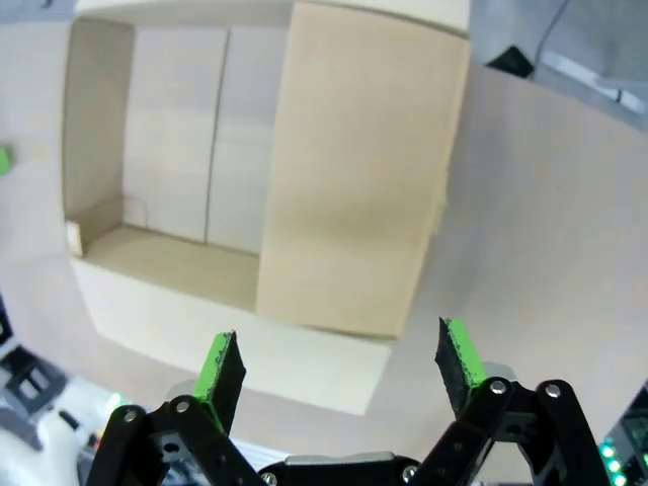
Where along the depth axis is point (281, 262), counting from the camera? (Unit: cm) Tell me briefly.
The estimated depth of point (281, 262) from the camera is 27.3 cm.
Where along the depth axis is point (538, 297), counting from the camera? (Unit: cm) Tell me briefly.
The estimated depth of point (538, 297) from the camera is 37.7 cm.
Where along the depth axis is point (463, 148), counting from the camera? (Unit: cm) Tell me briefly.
The estimated depth of point (463, 148) from the camera is 33.6 cm.
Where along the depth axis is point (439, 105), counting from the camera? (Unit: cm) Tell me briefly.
The estimated depth of point (439, 105) from the camera is 22.7 cm.
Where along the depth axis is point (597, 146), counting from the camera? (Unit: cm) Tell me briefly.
The estimated depth of point (597, 146) from the camera is 30.4 cm.
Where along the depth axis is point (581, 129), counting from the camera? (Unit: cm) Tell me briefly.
The estimated depth of point (581, 129) from the camera is 30.2 cm.
